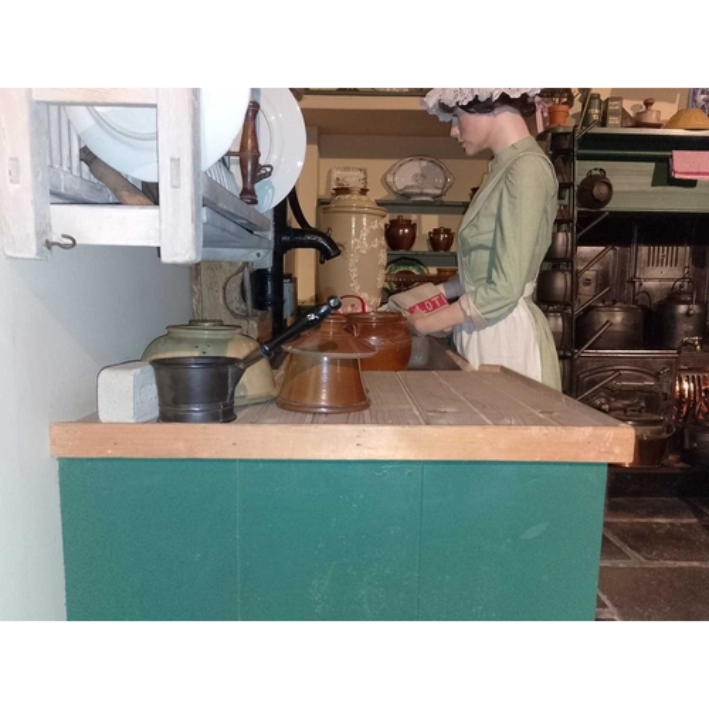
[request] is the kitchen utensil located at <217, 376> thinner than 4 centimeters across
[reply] no
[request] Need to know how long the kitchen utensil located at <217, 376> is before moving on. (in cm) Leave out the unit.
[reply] 28.3
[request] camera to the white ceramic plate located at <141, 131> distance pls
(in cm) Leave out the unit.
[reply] 108.9
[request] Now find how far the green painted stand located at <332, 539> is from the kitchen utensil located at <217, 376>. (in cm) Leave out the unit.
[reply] 27.0
